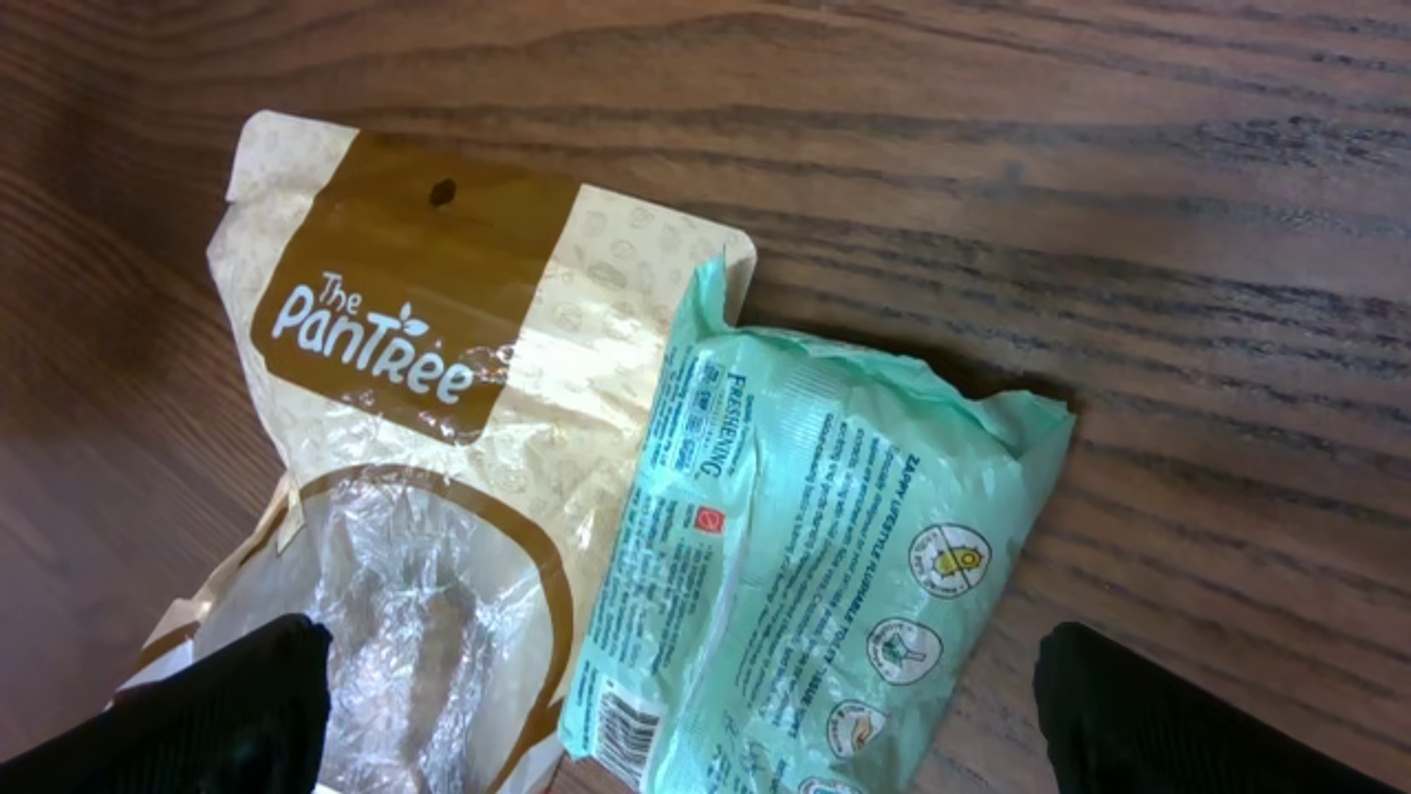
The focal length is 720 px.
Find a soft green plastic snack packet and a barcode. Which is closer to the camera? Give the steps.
Soft green plastic snack packet: at (841, 492), depth ≈ 12.2 cm
Barcode: at (625, 724), depth ≈ 15.5 cm
Depths: 12.2 < 15.5
Answer: soft green plastic snack packet
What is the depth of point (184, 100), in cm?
25.6
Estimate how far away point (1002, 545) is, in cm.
11.1
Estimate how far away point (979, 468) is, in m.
0.109
